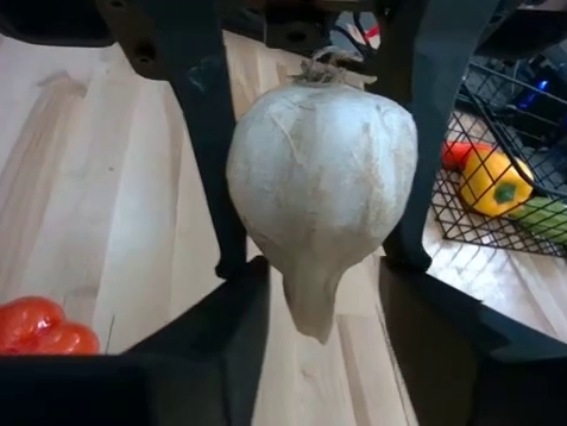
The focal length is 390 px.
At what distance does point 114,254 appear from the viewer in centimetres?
27.9

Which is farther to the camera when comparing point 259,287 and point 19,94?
point 19,94

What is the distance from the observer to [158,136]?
36.5 centimetres

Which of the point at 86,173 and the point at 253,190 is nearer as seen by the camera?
the point at 253,190

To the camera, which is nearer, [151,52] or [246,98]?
[151,52]

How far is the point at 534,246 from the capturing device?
0.504 m

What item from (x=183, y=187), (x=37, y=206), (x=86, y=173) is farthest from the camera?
(x=183, y=187)

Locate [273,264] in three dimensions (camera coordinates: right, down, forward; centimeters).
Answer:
(-0.2, 1.2, 9.1)

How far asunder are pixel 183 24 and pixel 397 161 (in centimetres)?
5.6

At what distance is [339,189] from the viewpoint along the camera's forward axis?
7.4 centimetres

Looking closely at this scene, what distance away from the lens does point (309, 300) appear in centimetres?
8.9

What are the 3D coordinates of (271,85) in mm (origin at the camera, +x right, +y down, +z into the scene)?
(-15, -162, 496)

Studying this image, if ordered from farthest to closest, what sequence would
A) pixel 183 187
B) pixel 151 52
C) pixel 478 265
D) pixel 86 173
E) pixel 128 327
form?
pixel 478 265
pixel 183 187
pixel 86 173
pixel 128 327
pixel 151 52

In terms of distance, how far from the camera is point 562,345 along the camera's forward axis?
61 millimetres

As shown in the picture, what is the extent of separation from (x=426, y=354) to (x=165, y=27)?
0.089m

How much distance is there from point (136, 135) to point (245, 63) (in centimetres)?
20.9

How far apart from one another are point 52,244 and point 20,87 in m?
0.162

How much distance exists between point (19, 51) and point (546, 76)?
3548 mm

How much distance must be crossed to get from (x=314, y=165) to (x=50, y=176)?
287 mm

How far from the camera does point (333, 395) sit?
27.6cm

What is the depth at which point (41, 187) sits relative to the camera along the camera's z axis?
289 mm

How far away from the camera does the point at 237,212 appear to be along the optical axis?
89 mm

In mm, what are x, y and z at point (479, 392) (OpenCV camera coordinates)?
(31, 28, 61)
